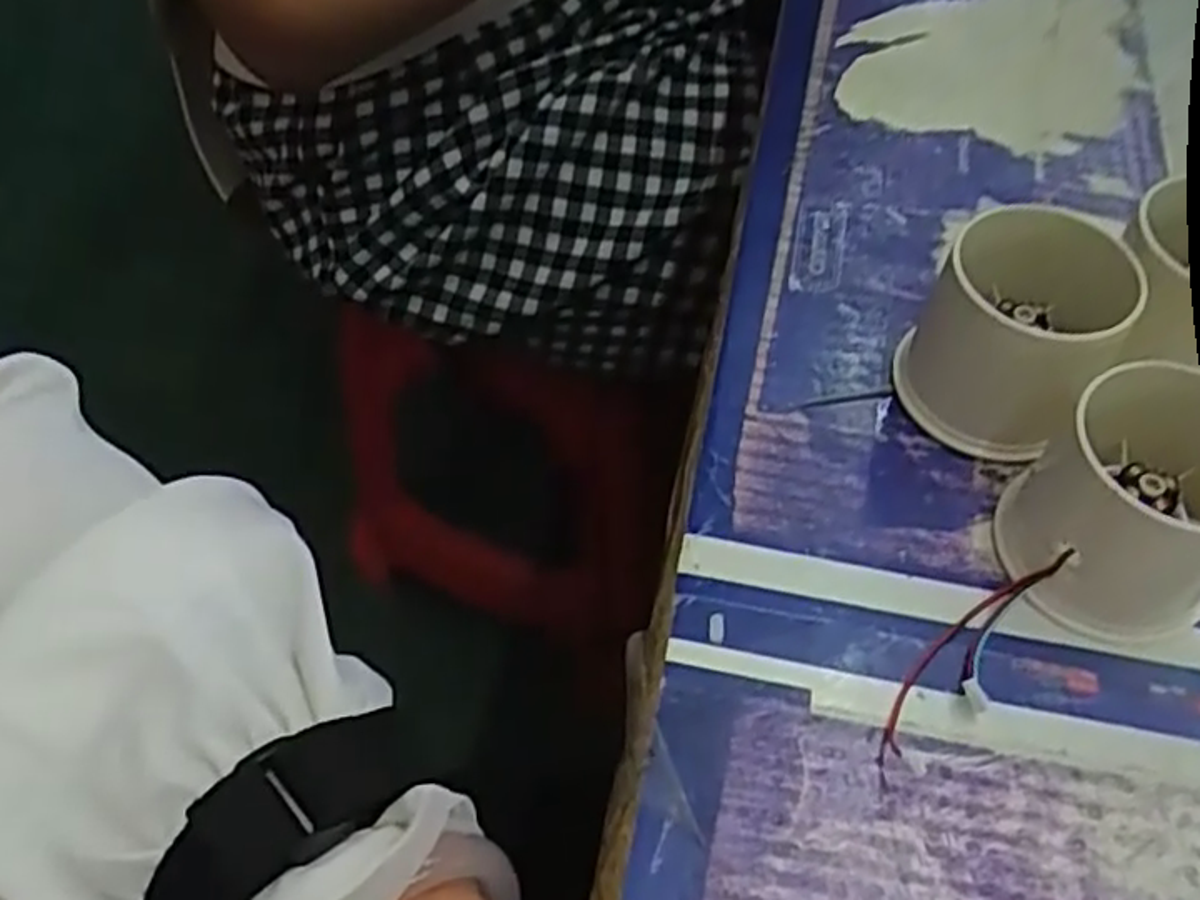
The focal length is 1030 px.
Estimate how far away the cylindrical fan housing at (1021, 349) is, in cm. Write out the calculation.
Edge pixels: (1081, 214), (954, 450)
Actual span ≈ 7.7 cm
Span in the image = √((1081 − 954)² + (450 − 214)²) = 268 px
Depth = focal length × actual span ÷ span in the image = 1030 × 7.7 ÷ 268 = 29.6 cm
